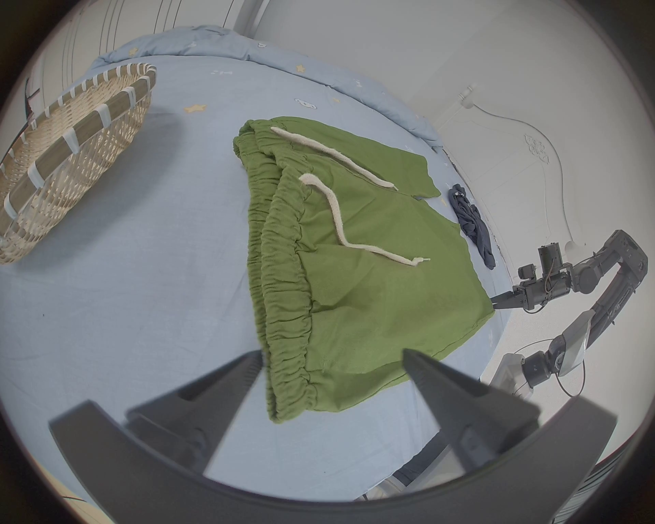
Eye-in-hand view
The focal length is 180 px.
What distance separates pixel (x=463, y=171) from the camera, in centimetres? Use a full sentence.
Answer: The estimated depth of pixel (x=463, y=171) from the camera is 95.0 cm.
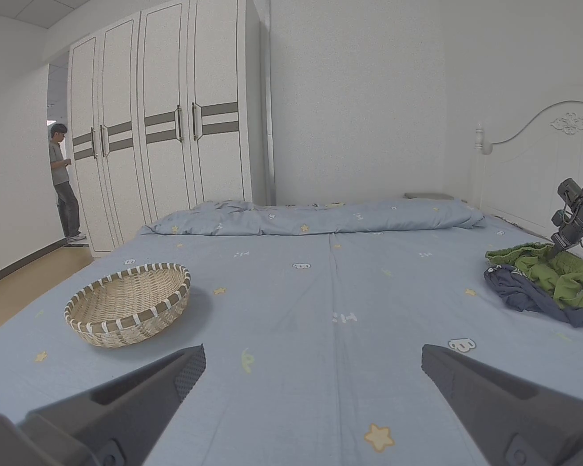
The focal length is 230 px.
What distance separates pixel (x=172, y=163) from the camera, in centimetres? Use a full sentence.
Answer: The estimated depth of pixel (x=172, y=163) from the camera is 142.3 cm.
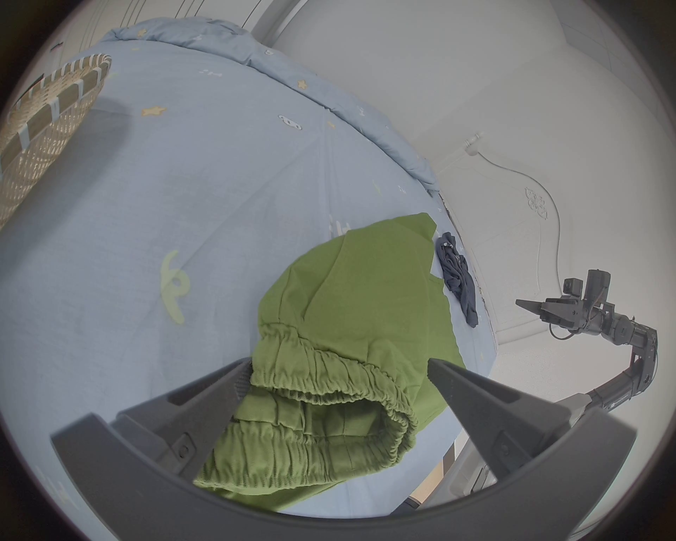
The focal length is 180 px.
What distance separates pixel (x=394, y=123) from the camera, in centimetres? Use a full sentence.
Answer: The estimated depth of pixel (x=394, y=123) from the camera is 136.8 cm.
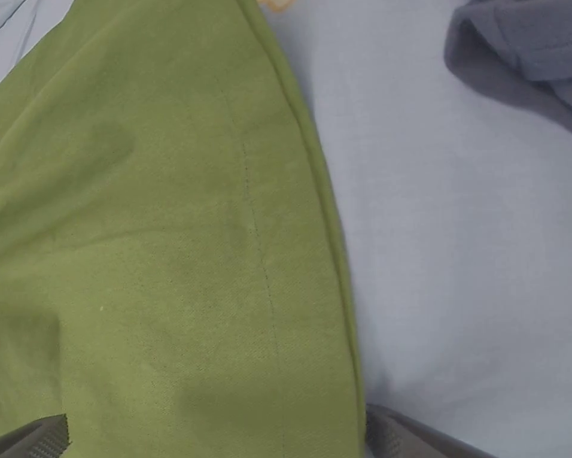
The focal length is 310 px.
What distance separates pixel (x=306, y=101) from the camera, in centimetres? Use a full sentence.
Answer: The estimated depth of pixel (x=306, y=101) from the camera is 10.8 cm.
